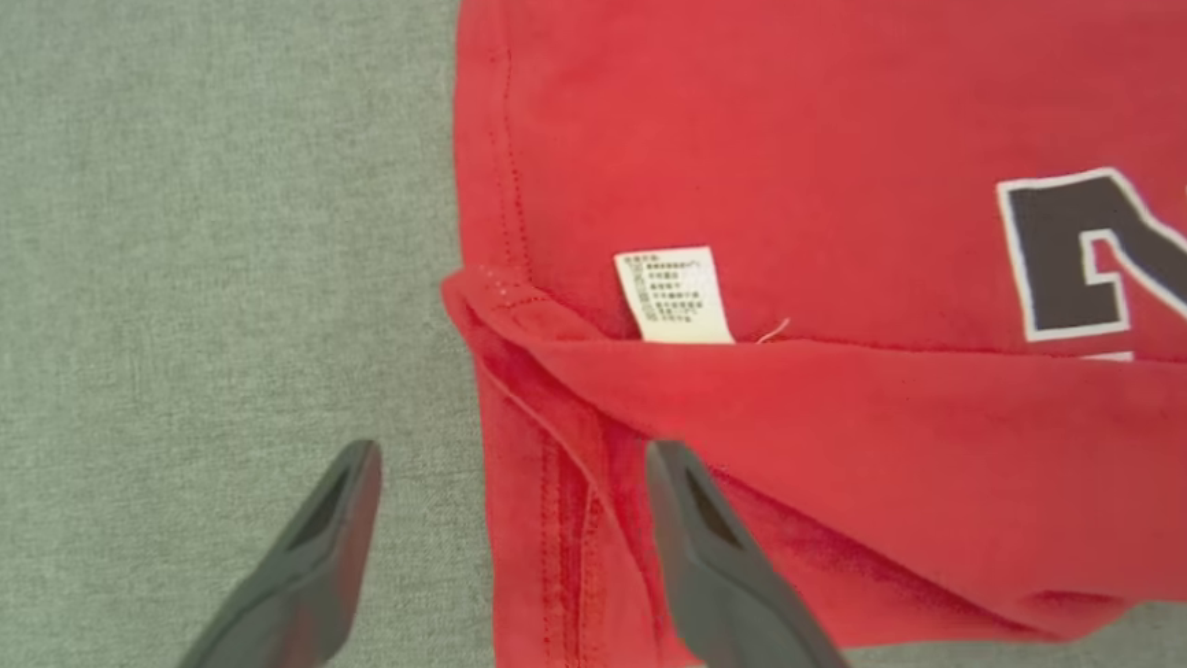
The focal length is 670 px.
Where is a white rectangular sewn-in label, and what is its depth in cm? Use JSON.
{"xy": [665, 279], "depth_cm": 16.5}
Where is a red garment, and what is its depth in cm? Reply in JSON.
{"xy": [999, 151], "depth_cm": 16.7}
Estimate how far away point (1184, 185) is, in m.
0.164
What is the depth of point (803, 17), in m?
0.174
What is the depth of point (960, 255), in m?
0.164
